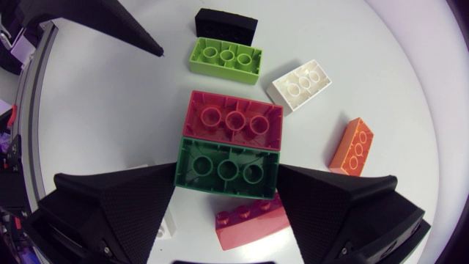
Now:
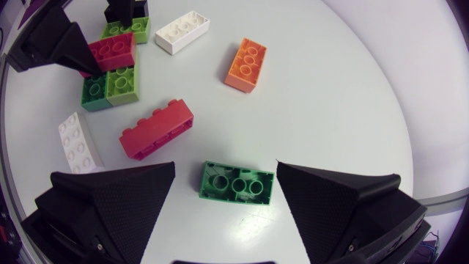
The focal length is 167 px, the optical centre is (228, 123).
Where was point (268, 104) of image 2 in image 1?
hidden
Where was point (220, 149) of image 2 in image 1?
hidden
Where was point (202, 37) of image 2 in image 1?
[316, 98]
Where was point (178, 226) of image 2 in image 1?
out of view
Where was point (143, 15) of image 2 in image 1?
[250, 40]
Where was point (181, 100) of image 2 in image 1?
hidden
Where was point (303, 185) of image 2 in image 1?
on the gripper
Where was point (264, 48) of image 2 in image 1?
[371, 135]
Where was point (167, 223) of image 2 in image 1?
out of view
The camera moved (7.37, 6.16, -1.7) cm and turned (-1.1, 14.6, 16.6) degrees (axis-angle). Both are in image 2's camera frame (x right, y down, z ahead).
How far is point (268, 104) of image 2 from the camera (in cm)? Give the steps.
Match in image 1: hidden, so can't triangulate
Depth by eye ≈ 18.9 cm
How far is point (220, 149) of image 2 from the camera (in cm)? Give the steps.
Match in image 1: hidden, so can't triangulate
Depth by eye ≈ 16.1 cm
